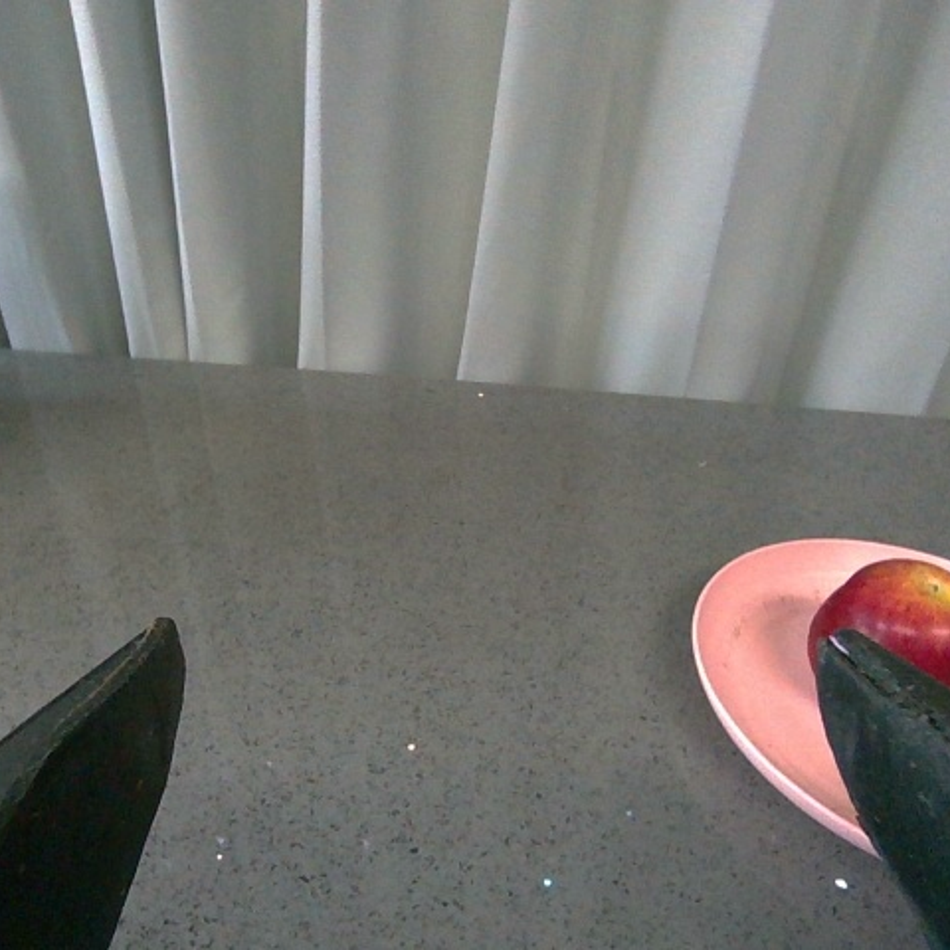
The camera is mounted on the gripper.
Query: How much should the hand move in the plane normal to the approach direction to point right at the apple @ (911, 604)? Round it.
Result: 22 cm right, 16 cm down.
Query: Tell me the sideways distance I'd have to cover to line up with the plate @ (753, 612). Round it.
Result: 19 cm right.
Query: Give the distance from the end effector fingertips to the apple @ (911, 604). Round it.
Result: 35 cm.
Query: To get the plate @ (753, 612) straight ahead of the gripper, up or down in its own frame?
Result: Down.
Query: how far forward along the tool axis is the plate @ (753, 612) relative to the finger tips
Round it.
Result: 28 cm.
